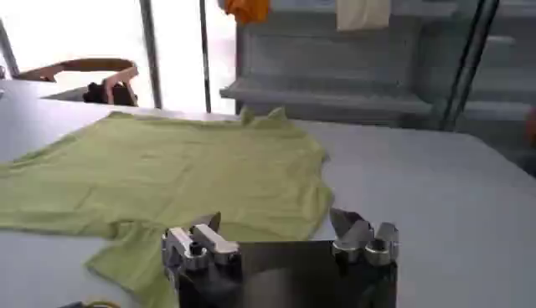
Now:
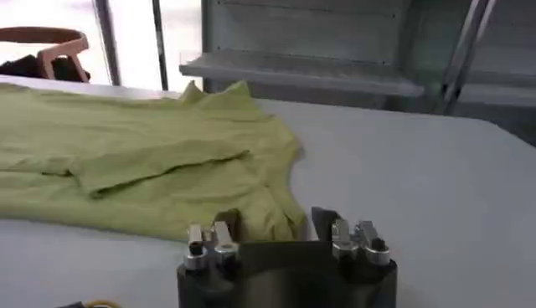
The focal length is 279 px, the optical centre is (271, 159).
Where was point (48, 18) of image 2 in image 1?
[105, 50]
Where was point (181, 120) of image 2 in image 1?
[243, 136]
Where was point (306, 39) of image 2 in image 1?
[328, 64]
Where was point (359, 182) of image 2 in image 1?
[369, 176]
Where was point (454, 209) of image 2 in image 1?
[430, 192]
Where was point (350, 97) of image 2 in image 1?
[368, 114]
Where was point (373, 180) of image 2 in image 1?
[378, 175]
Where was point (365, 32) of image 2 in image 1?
[381, 56]
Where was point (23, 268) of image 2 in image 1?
[190, 213]
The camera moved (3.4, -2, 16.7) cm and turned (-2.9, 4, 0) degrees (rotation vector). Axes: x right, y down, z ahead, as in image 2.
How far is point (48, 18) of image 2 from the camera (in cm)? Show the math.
Match in image 1: (105, 50)
Lens distortion: small
Without the rotation = (105, 50) rotated by (2.9, -4, 0) degrees = (73, 28)
Parallax in x = 73 − 48 = 25 px
Pixels from centre = 73 − 271 = -198 px
Depth = (focal length × move right − pixels from centre × move ahead) / parallax = (279 × 3.4 − (-198) × 16.7) / 25 = (948.6 − (-3306.6)) / 25 = 4255.2 / 25 = 170.2 cm
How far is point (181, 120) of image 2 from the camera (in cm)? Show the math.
Match in image 1: (243, 136)
Lens distortion: small
Without the rotation = (243, 136) rotated by (2.9, -4, 0) degrees = (223, 121)
Parallax in x = 223 − 181 = 42 px
Pixels from centre = 223 − 271 = -48 px
Depth = (focal length × move right − pixels from centre × move ahead) / parallax = (279 × 3.4 − (-48) × 16.7) / 42 = (948.6 − (-801.6)) / 42 = 1750.2 / 42 = 41.7 cm
